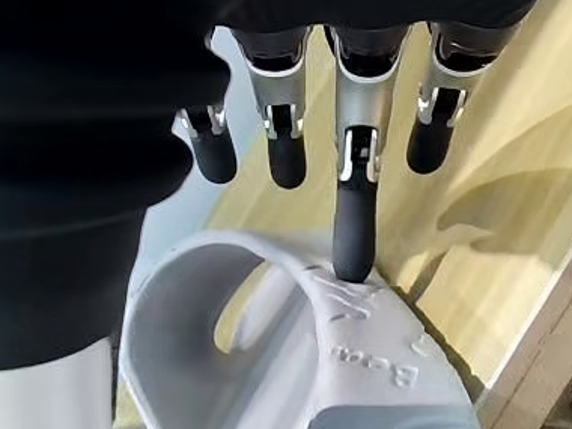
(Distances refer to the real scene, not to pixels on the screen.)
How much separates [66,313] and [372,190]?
97mm

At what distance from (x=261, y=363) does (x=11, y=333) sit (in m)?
0.153

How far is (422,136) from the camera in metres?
0.144

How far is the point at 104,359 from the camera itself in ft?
0.254

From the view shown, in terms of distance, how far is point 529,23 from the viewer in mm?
186

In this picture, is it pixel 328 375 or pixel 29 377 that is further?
pixel 328 375

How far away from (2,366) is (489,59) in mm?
115

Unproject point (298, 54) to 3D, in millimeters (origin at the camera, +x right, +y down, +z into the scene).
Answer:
(4, -43, 135)

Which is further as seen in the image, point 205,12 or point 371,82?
point 371,82

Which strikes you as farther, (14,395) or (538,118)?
(538,118)

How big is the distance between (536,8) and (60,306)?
0.651 ft

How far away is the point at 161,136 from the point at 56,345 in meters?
0.034

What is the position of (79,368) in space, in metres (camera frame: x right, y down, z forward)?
(-0.031, 0.024, 0.074)

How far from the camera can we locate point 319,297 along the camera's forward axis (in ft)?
0.441

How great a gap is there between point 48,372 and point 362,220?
94mm

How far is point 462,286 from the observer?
150 millimetres

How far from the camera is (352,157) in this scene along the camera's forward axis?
138 millimetres

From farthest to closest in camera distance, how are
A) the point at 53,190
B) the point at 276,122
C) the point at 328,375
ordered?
the point at 276,122 → the point at 328,375 → the point at 53,190

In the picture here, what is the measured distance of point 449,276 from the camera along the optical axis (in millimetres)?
158

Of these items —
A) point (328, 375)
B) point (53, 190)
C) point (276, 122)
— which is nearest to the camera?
point (53, 190)

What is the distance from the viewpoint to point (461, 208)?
6.68 inches

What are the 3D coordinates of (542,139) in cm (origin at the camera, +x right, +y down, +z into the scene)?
(8.3, -2.4, 15.0)

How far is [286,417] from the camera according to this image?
18.1 centimetres
